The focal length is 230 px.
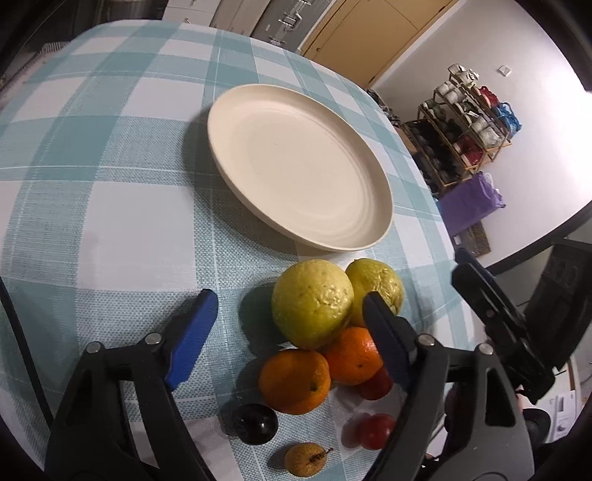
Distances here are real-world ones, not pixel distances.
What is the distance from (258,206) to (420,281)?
8.63 inches

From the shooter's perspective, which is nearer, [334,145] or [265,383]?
[265,383]

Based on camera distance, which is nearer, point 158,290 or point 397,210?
point 158,290

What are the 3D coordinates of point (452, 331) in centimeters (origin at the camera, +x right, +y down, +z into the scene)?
(23.3, 14.3, 24.2)

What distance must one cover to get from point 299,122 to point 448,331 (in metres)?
0.335

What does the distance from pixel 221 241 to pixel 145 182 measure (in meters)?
0.069

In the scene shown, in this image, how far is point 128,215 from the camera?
0.116m

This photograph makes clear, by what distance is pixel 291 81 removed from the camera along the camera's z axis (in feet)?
0.999

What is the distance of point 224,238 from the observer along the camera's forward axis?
14.5 centimetres

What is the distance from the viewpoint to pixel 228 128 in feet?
0.581

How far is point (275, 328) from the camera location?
5.31 inches

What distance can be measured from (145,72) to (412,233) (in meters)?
0.389

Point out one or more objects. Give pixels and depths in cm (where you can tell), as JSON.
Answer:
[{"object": "plate", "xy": [300, 178], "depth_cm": 20.2}, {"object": "tabletop", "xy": [92, 185]}]

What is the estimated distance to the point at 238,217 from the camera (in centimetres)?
15.7

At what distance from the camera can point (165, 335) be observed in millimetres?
71

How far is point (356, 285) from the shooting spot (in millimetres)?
143

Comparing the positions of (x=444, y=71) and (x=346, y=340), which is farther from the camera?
(x=444, y=71)

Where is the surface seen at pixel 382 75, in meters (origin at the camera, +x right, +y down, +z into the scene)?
(1.018, -1.735, 1.941)
